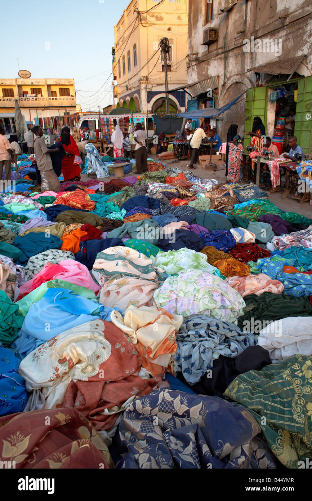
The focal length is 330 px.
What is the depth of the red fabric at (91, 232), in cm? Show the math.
Endpoints: (81, 230), (102, 231)
Actual span ≈ 32.4 cm
Span in the image = √((102 − 81)² + (231 − 230)²) = 21 px
Depth = focal length × actual span ÷ span in the image = 330 × 32.4 ÷ 21 = 509.1 cm
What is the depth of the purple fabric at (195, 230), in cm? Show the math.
Endpoints: (184, 226), (209, 232)
Actual span ≈ 39.7 cm
Span in the image = √((209 − 184)² + (232 − 226)²) = 26 px
Depth = focal length × actual span ÷ span in the image = 330 × 39.7 ÷ 26 = 503.9 cm
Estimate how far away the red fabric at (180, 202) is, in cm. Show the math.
Endpoints: (170, 202), (188, 201)
Actual span ≈ 36.7 cm
Span in the image = √((188 − 170)² + (202 − 201)²) = 18 px
Depth = focal length × actual span ÷ span in the image = 330 × 36.7 ÷ 18 = 672.8 cm
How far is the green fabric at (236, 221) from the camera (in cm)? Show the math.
Endpoints: (227, 218), (248, 226)
Actual span ≈ 38.0 cm
Span in the image = √((248 − 227)² + (226 − 218)²) = 22 px
Depth = focal length × actual span ÷ span in the image = 330 × 38.0 ÷ 22 = 570.0 cm
